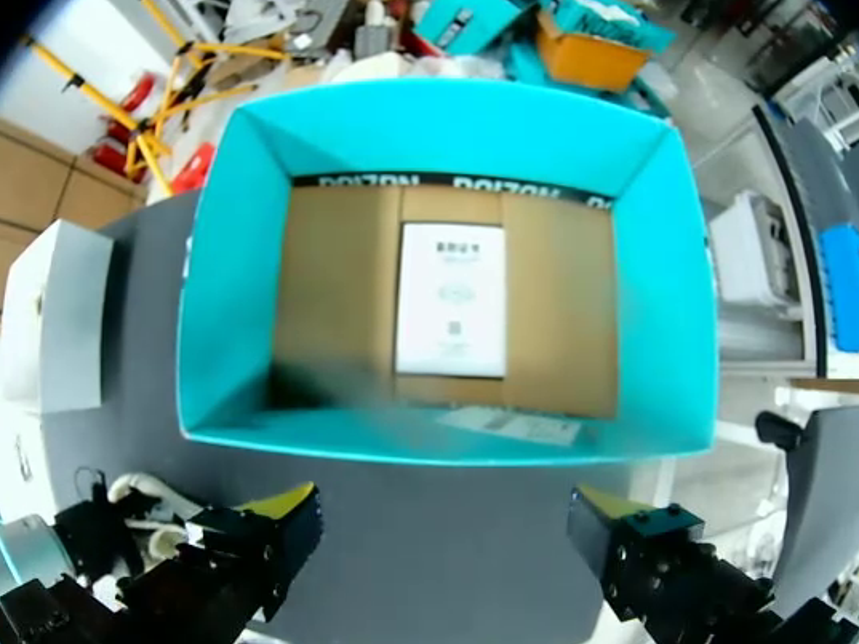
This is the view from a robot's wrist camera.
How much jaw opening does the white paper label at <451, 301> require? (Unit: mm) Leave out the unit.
112
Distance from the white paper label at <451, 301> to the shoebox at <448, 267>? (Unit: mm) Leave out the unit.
37
